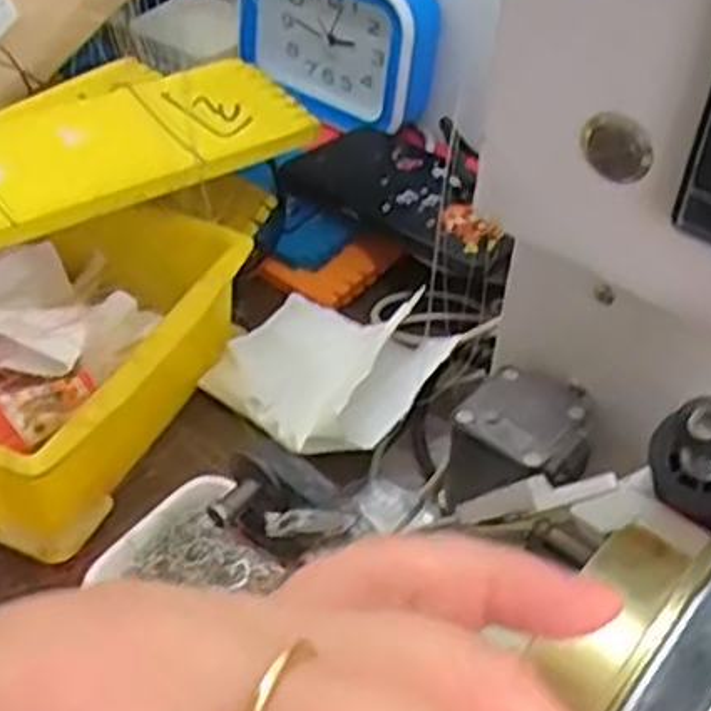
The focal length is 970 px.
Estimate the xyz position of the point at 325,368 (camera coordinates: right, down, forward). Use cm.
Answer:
(-1.6, 0.7, 51.7)

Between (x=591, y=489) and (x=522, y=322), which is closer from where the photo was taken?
(x=591, y=489)

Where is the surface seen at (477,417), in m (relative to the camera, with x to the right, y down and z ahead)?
(0.047, 0.024, 0.373)

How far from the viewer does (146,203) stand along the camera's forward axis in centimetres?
49.3

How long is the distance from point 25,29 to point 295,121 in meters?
0.225

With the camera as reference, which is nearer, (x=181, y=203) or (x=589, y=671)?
(x=589, y=671)

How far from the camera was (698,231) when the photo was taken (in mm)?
264

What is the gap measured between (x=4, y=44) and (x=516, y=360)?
0.433m

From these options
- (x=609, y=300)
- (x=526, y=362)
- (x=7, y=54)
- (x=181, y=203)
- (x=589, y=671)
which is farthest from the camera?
(x=7, y=54)

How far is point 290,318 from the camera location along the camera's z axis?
22.17 inches

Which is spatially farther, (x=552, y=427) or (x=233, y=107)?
(x=233, y=107)

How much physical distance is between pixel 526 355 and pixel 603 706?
0.209 meters

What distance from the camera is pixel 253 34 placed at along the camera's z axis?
68.9cm

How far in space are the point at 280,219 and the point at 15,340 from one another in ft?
0.579

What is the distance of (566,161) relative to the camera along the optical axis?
0.290 metres

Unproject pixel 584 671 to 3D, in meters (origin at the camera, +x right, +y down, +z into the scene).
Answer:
(0.047, 0.064, 0.197)

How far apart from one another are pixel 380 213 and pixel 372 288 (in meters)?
0.046

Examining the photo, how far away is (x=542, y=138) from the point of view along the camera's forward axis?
289 mm

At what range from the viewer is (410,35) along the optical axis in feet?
2.034

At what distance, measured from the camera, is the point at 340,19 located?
645 millimetres

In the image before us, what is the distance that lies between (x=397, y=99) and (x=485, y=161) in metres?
0.337

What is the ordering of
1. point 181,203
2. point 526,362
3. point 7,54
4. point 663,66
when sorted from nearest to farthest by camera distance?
point 663,66
point 526,362
point 181,203
point 7,54

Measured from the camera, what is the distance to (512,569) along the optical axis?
0.492ft
